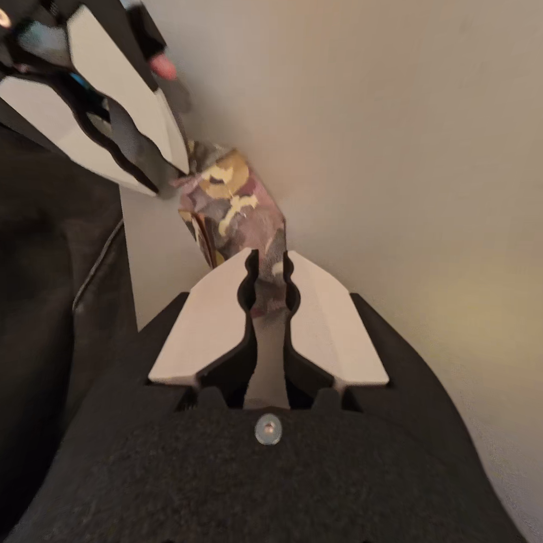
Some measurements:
**Question:** How much distance separates the camera from point <212, 377>, in m? No need to be exact.
**Answer:** 0.06 m

**Question:** Tell me if point <234, 131> is beyond 0.08 m from the camera.
**Answer:** yes

**Question:** What's the z-distance of point <528, 60> from the camera, in m? No need to be exact.
**Answer:** 0.12 m

**Question:** Using depth, how far is point <480, 234> from point <245, 68>, in m? No need to be exact.
**Answer:** 0.20 m

**Question:** In this image, is point <419, 38> over 0.29 m away from the camera?
**Answer:** no

